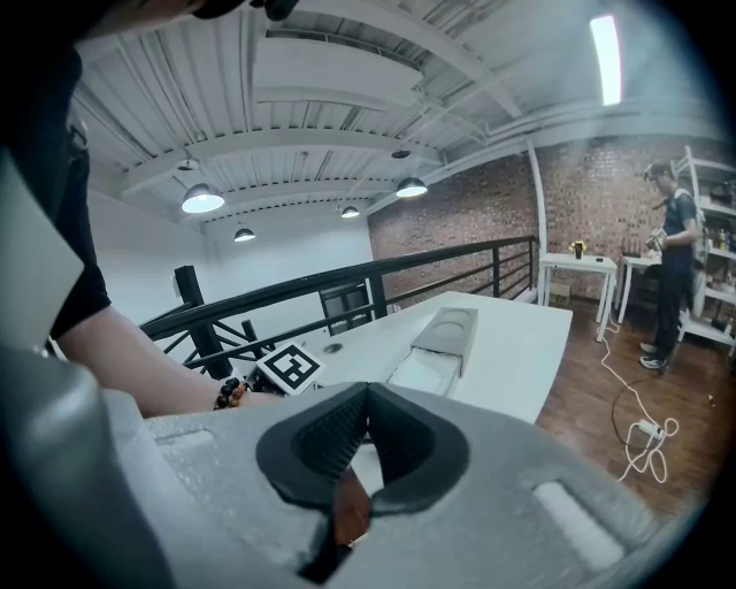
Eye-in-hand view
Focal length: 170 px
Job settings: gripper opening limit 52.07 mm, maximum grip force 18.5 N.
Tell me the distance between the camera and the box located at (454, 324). 1.4 ft
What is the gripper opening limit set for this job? The gripper opening limit is 52.07 mm.
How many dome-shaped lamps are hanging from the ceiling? Four lamps
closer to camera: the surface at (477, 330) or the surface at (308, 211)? The surface at (477, 330)
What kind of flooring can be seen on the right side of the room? The floor is brown and looks like wood.
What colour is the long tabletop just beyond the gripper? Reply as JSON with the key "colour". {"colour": "white"}
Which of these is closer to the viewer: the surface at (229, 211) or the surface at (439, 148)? The surface at (439, 148)
